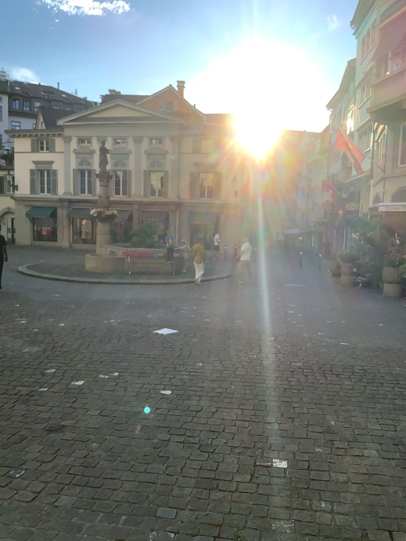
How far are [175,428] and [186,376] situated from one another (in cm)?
119

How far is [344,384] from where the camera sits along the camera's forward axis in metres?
4.13

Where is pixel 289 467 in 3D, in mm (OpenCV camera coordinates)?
(516, 1194, 2672)

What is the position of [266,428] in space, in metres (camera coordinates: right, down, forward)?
(0.45, 1.16, 3.19)

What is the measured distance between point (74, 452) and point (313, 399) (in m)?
1.96

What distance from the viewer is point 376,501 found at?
235 cm

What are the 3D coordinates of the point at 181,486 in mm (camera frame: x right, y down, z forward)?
(-110, 1204, 2463)

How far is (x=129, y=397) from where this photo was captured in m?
3.77

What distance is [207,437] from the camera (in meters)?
3.04

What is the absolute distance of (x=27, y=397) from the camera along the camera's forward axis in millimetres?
3771

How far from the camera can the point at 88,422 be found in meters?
3.27

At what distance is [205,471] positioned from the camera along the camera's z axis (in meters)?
2.61

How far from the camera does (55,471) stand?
261 cm

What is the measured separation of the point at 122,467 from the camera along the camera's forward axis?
2.65 metres
